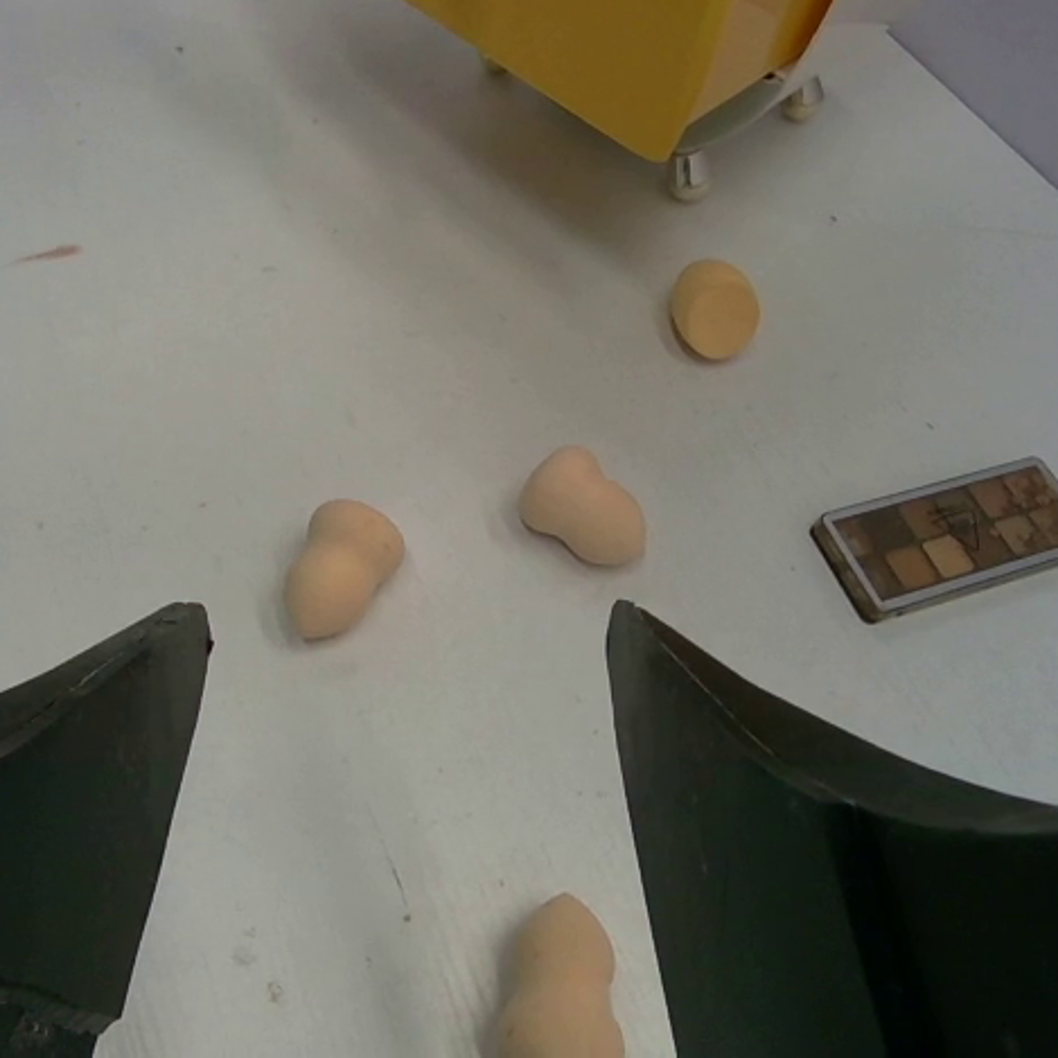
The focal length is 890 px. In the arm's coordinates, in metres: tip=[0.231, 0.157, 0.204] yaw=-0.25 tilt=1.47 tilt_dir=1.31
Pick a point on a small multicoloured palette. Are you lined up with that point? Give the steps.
Small multicoloured palette: at (905, 551)
Going straight down, the gripper lands at: (355, 874)
Gap right in the picture ≈ 0.236 m
Gap up in the picture ≈ 0.143 m
Picture right, in the arm's axes = (cos(yaw), sin(yaw)) = (cos(-0.25), sin(-0.25)) = (0.969, -0.247)
Picture up, in the arm's axes = (-sin(yaw), cos(yaw)) = (0.247, 0.969)
Move = gap right * picture right + gap up * picture up = 0.236 * (0.969, -0.247) + 0.143 * (0.247, 0.969) = (0.264, 0.080) m
Target = tip + move = (0.231, 0.157) + (0.264, 0.080) = (0.495, 0.237) m
Distance to move = sqrt(0.264^2 + 0.080^2) = 0.276 m
Lined up (within 0.02 m)? 0.276 >= 0.02, so no
